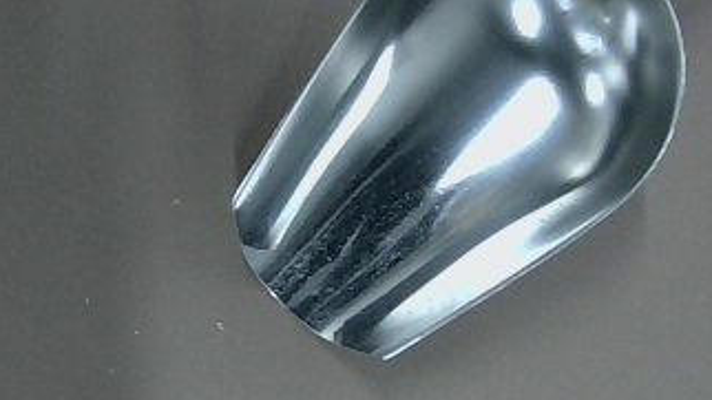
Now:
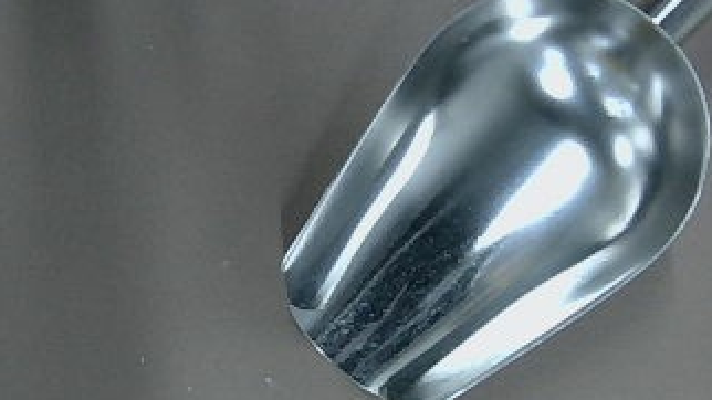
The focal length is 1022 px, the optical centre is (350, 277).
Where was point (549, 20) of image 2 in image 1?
out of view
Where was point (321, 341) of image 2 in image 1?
[275, 285]
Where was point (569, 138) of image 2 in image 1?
[538, 74]
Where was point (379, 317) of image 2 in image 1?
[334, 259]
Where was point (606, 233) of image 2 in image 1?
[575, 175]
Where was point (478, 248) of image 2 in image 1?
[440, 189]
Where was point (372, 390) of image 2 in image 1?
[326, 336]
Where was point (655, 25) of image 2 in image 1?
out of view
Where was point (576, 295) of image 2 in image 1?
[541, 239]
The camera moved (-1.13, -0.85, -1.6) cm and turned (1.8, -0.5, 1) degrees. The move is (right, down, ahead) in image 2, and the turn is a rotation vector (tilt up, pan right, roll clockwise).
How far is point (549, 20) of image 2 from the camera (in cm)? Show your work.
Match in image 1: out of view, so can't triangulate
Depth by eye: about 32.1 cm
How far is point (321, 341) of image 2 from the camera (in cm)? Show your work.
Match in image 1: (275, 285)
Lens distortion: small
Corrected for the turn = (275, 285) rotated by (-1.8, 0.5, -1) degrees = (284, 318)
Disparity in x = 284 - 321 = -37 px
Pixels from centre = 284 - 350 = -66 px
Depth = (focal length * move right - pixels from centre * move ahead) / disparity = (1022 * (-1.13) - (-66) * (-1.6)) / (-37) = (-1154.86 - 105.6) / (-37) = -1260.46 / (-37) = 34.1 cm
